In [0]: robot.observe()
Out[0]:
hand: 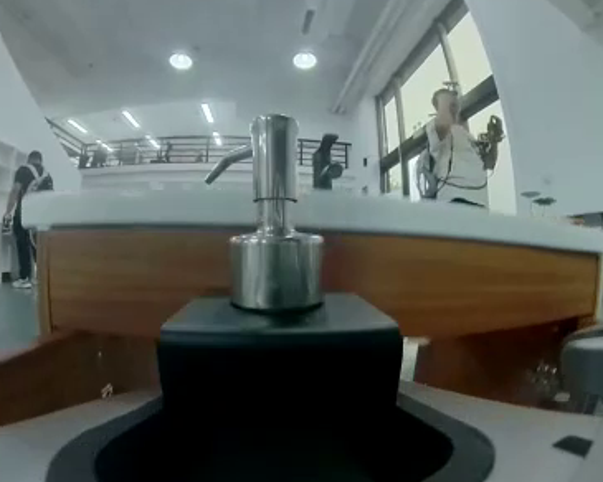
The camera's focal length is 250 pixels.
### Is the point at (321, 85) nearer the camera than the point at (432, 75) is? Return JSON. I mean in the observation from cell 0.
{"result": false}

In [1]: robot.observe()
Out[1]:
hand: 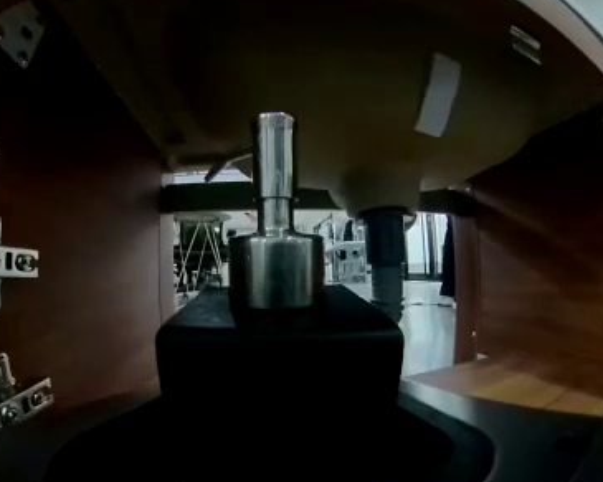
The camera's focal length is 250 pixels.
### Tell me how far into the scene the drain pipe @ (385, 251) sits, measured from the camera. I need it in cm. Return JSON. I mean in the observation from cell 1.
{"result_cm": 24}

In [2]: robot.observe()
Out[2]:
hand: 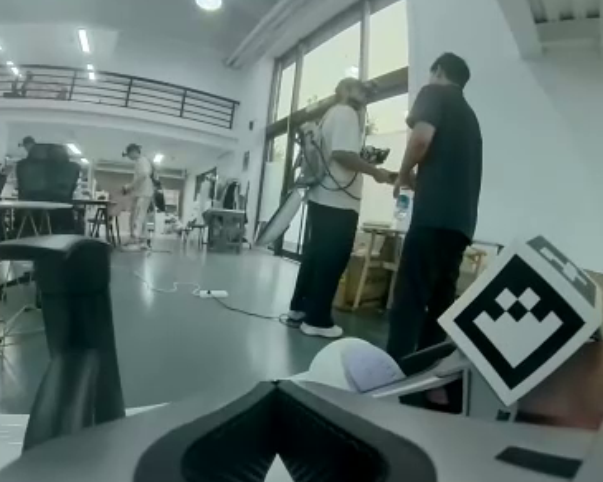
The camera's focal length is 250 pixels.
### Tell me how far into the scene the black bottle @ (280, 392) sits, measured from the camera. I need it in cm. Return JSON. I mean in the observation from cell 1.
{"result_cm": 8}

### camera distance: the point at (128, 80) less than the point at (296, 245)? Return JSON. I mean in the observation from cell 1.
{"result": false}

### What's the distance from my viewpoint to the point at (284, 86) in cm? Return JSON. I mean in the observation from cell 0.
{"result_cm": 618}

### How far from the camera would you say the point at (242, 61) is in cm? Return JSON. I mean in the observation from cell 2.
{"result_cm": 535}

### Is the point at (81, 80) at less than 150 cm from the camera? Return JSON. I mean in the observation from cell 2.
{"result": false}

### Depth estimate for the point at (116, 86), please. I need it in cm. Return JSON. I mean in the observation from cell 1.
{"result_cm": 19}

